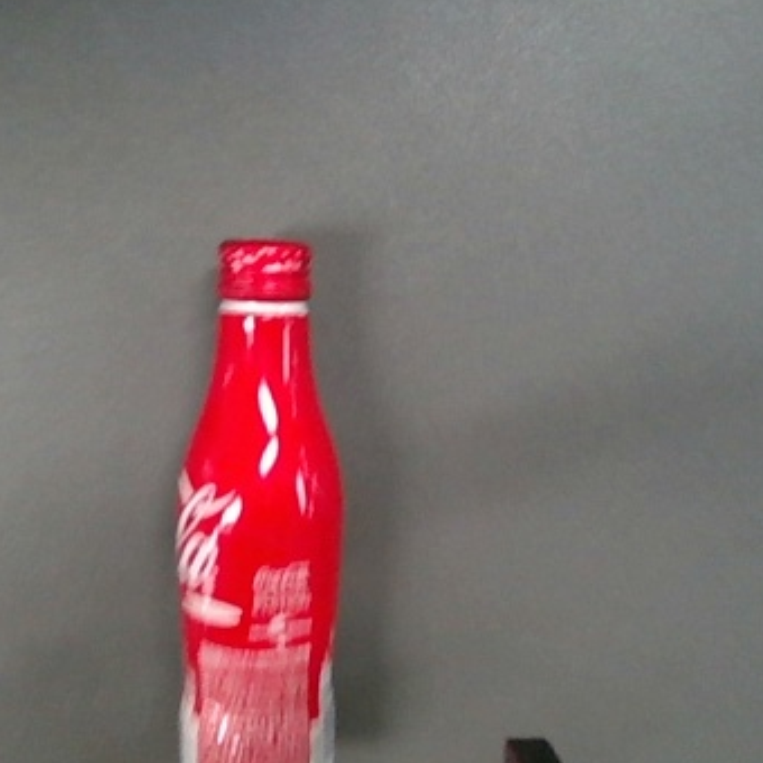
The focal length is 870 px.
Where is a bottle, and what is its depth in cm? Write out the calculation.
Location: (263, 501)
Opposite edges: (176, 538), (339, 545)
Span in the image = sqrt((339 - 176)^2 + (545 - 538)^2) = 163 px
Physical span ≈ 4.8 cm
Depth = focal length * physical span / span in the image = 870 * 4.8 / 163 = 25.6 cm
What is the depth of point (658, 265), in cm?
27.5
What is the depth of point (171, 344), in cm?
28.1
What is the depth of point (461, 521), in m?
0.29
